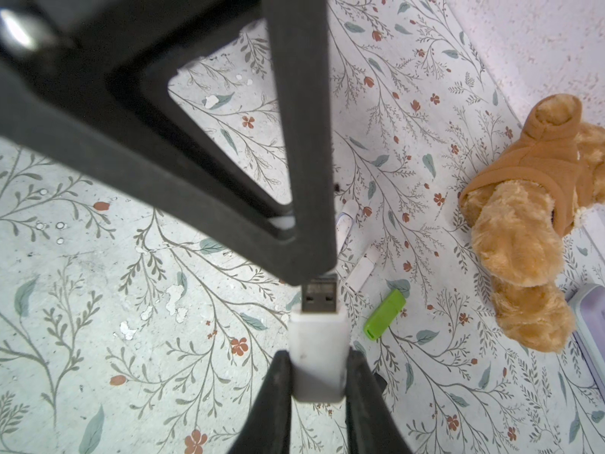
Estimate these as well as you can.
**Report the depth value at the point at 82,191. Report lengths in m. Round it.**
0.23 m

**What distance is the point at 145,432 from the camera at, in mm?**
210 mm

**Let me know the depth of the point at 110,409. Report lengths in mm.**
207 mm

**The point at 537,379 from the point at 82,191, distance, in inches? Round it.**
22 in

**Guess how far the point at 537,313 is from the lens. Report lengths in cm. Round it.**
24 cm

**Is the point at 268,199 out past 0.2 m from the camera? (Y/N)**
N

